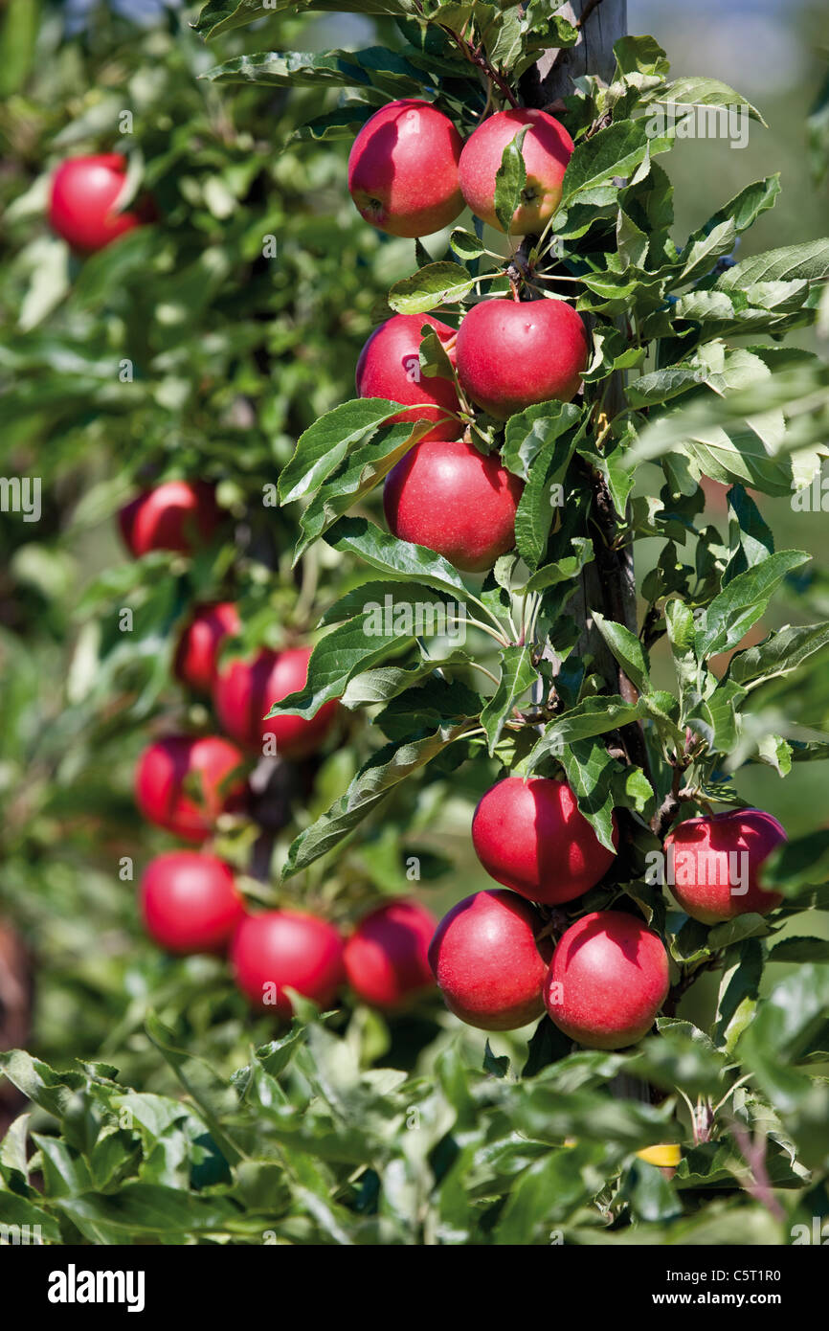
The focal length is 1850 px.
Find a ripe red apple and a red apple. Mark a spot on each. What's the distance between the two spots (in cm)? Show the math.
Ripe red apple: pixel (491, 959), depth ≈ 99.0 cm
Red apple: pixel (607, 980), depth ≈ 94.5 cm
Gap across the image ≈ 5.7 cm
Depth gap = 99.0 − 94.5 = 4.5 cm
Distance = √(gap across the image² + depth gap²) = √(5.7² + 4.5²) = 7.3 cm
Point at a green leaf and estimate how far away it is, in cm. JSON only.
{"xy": [323, 71], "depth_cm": 107.2}
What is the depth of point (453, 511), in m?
1.00
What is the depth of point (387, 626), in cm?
98.4
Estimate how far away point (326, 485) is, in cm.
98.5
